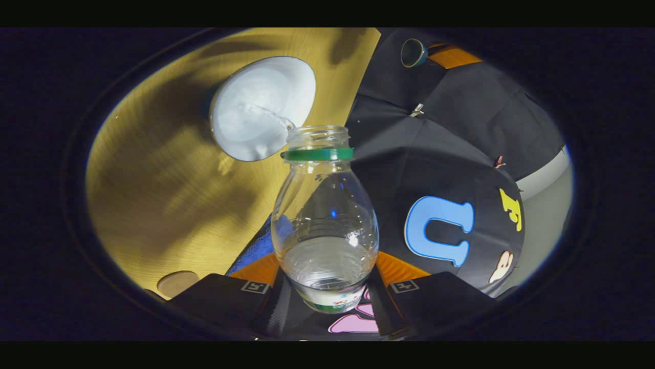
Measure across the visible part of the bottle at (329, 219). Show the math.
Real span ≈ 6.0 cm
Edge pixels: (271, 219), (376, 219)
Span in pixels = 376 - 271 = 105 px
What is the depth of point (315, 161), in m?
0.08
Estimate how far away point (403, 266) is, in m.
0.10
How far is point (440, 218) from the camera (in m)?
0.56
